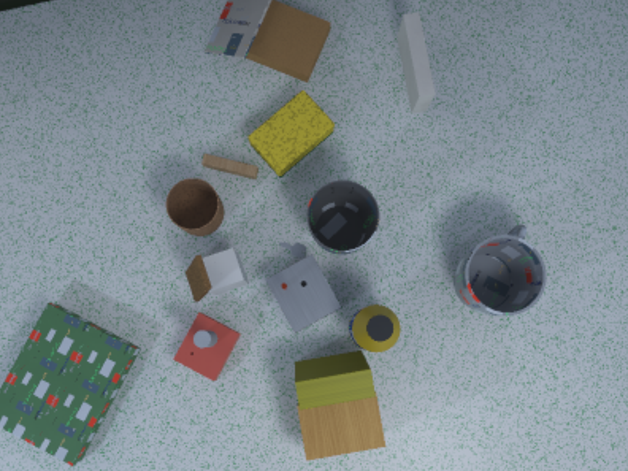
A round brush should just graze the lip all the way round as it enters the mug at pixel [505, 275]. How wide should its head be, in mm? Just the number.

89

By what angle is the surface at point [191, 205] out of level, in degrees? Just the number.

1

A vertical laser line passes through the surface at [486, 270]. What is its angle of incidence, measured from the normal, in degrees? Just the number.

0

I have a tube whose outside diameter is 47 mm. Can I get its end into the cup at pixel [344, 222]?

Yes.

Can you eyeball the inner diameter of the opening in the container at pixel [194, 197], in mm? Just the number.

65

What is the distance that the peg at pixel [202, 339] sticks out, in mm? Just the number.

62

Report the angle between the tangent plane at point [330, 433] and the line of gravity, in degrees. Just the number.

90

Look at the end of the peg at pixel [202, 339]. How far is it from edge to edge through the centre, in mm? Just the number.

21

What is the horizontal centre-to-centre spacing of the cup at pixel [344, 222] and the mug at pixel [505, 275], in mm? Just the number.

207

